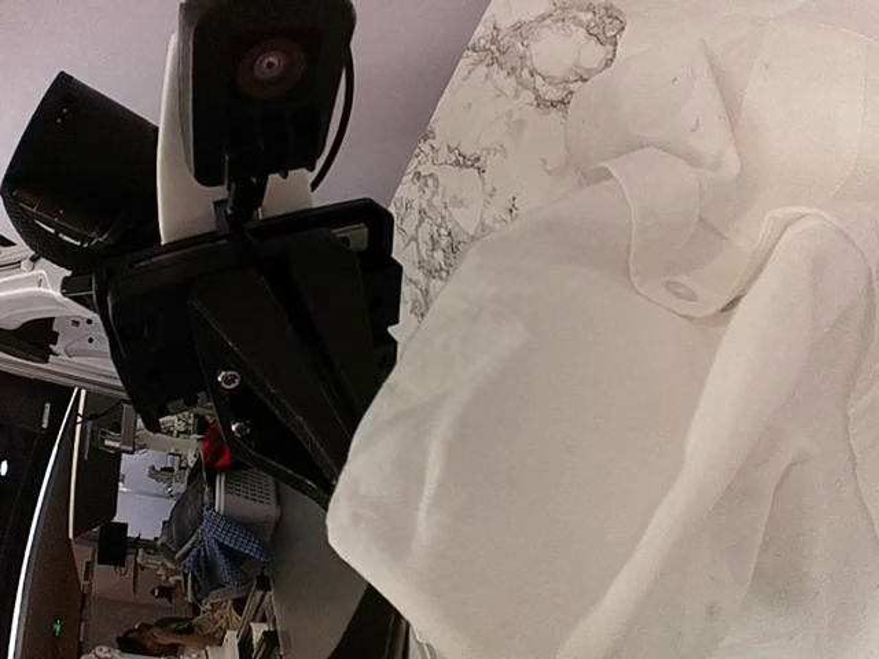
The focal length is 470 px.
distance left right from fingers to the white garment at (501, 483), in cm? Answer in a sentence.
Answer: The arm's lateral step to align the jaws with the white garment at (501, 483) is 1.2 cm right.
